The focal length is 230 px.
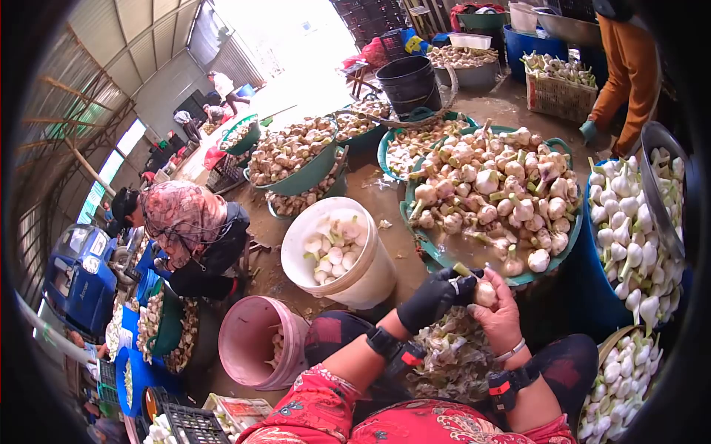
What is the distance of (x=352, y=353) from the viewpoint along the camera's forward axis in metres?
0.30

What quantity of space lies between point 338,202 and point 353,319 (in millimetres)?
392

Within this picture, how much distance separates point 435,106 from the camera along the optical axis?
1.14 m

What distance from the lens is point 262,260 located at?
127.8 centimetres

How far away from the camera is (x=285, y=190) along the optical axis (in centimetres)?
116.0

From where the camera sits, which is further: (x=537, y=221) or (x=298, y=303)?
(x=298, y=303)

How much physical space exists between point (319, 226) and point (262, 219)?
85.9cm

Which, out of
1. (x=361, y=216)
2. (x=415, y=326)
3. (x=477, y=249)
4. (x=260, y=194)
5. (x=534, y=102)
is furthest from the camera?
(x=260, y=194)

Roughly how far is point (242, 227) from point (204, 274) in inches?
13.33

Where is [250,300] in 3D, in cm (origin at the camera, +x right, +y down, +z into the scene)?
(-34.4, 28.9, 66.2)

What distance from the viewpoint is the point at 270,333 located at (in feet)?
2.58

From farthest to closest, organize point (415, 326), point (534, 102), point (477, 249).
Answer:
point (534, 102) → point (477, 249) → point (415, 326)

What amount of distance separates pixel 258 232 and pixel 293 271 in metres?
0.87

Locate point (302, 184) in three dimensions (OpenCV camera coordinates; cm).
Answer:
(-25.7, -14.5, 110.5)

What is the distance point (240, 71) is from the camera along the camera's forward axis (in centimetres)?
685.8

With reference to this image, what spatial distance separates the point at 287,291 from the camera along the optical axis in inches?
42.26

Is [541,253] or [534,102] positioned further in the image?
[534,102]

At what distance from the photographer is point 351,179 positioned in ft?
4.50

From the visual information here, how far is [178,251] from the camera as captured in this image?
846mm

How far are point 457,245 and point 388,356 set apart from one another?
0.32 metres

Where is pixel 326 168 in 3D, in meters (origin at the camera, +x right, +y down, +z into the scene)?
(-0.134, -0.227, 1.107)

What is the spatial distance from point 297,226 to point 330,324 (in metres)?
0.42
